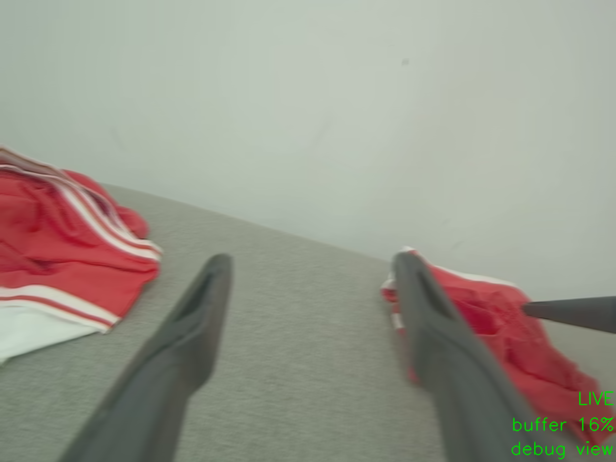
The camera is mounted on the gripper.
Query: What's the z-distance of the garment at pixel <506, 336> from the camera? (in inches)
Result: 13.7 inches
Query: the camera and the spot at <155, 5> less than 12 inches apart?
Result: No
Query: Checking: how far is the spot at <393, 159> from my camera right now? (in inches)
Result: 26.1 inches
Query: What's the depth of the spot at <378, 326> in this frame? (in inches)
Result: 14.5 inches
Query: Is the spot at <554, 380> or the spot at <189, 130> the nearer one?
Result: The spot at <554, 380>
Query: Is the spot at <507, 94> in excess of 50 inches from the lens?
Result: No
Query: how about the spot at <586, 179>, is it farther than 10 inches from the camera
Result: Yes
